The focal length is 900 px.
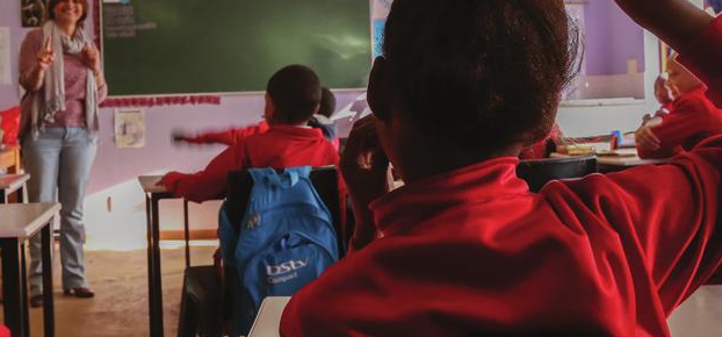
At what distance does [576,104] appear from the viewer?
6.63 meters

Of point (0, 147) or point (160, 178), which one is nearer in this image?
point (160, 178)

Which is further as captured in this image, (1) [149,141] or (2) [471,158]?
(1) [149,141]

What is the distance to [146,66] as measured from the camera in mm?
6310

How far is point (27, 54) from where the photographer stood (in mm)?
4239

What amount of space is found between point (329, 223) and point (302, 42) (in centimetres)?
409

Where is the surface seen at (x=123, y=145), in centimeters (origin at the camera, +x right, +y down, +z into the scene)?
(-173, -17, 641)

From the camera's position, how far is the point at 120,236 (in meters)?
6.45

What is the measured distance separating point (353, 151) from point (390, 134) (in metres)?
0.22

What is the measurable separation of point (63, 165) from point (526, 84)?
4.03 meters

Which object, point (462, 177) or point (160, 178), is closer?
point (462, 177)

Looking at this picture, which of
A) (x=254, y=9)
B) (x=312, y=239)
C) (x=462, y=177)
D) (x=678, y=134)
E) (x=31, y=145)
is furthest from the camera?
(x=254, y=9)

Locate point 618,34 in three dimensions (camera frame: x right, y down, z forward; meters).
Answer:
(1.99, -1.04, 7.16)

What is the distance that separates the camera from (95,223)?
6429mm

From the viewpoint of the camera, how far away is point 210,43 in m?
6.35

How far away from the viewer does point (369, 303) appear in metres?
0.70

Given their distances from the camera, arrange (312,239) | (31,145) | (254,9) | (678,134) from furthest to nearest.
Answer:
(254,9) → (31,145) → (678,134) → (312,239)

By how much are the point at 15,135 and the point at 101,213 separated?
838 millimetres

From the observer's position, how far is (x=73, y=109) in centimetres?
436

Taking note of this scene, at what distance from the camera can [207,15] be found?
633cm

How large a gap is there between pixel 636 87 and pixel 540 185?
5.12 m

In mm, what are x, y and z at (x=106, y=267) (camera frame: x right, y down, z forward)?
(-1608, 627, 5543)

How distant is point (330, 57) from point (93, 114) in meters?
2.43
